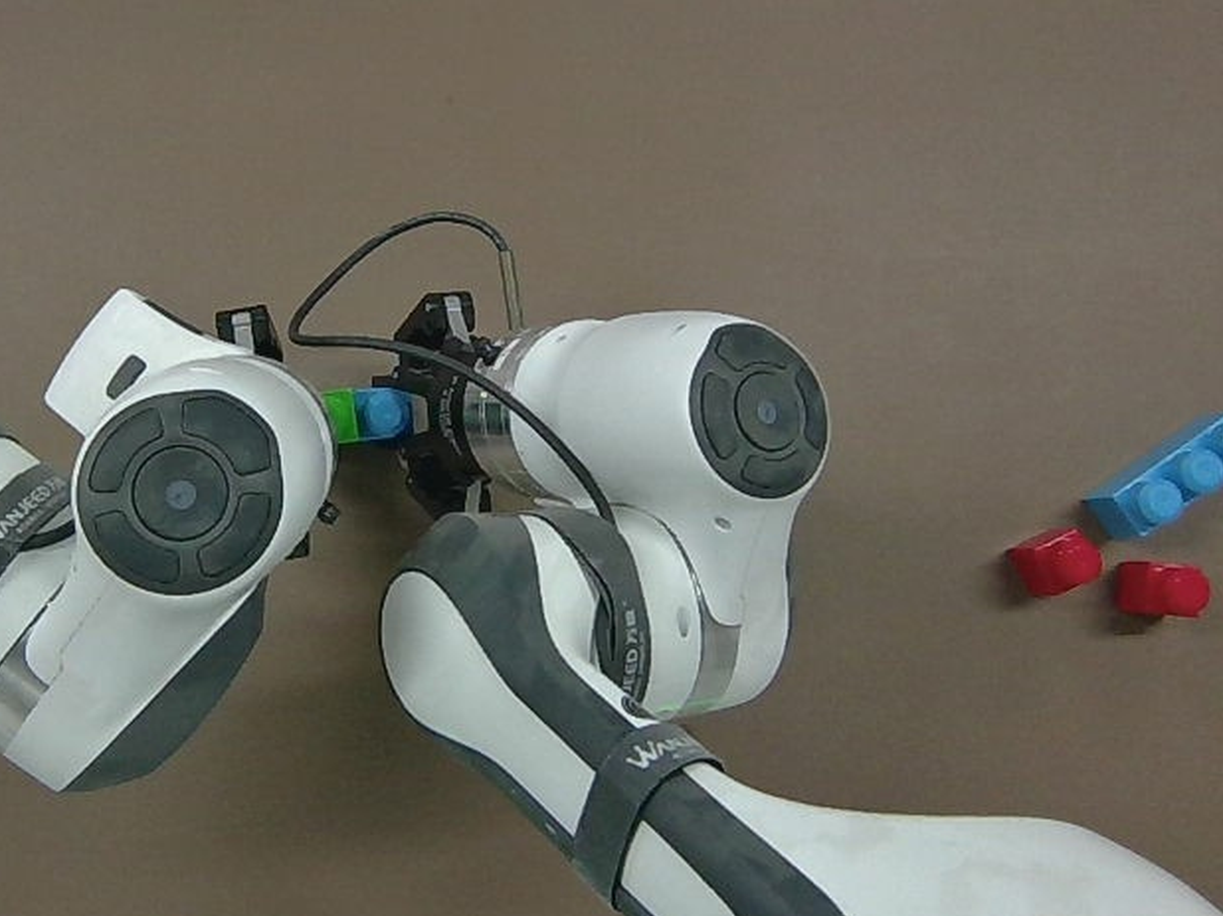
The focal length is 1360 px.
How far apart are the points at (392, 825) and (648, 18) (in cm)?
53.8
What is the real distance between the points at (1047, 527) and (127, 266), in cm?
60.1
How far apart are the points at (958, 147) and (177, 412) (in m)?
0.622
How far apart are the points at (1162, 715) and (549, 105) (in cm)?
54.0
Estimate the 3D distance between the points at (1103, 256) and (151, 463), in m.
0.676
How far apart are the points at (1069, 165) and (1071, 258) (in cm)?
6.1
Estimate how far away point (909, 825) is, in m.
0.429
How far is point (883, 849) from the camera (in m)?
0.420
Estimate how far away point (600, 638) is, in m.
0.530
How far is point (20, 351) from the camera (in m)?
0.865
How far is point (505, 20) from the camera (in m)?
0.886
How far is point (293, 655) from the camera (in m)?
0.841
